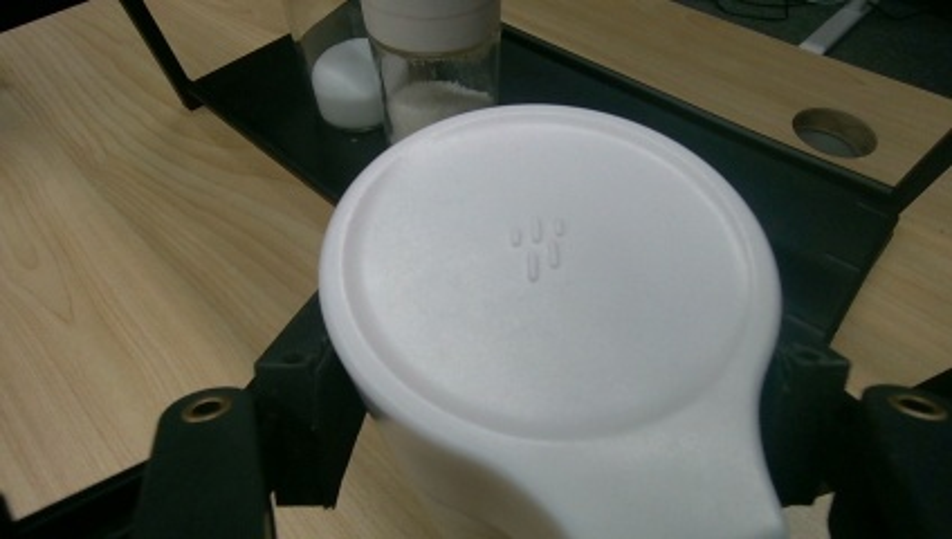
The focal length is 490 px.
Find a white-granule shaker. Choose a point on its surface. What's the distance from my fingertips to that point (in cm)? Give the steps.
Where the fingertips would meet: pixel (513, 298), depth ≈ 11.2 cm
White-granule shaker: pixel (434, 37), depth ≈ 19.2 cm
Forward = object depth - fingertip depth = 19.2 - 11.2 = 8.0 cm
Right of the fingertips ≈ -2.5 cm
Down from the fingertips ≈ -9.8 cm
Total distance = √(forward² + right² + down²) = √(8.0² + (-2.5)² + (-9.8)²) = 12.9 cm
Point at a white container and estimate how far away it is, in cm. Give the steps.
Location: (551, 288)
Edge pixels: (329, 327), (778, 319)
Size in pixels = √((778 - 329)² + (327 - 319)²) = 449 px
Physical size ≈ 6.4 cm
Distance from the camera = focal length × physical size / size in pixels = 490 × 6.4 / 449 = 7.0 cm
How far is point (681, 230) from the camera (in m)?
0.077
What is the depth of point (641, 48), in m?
0.372
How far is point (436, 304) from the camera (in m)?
0.072
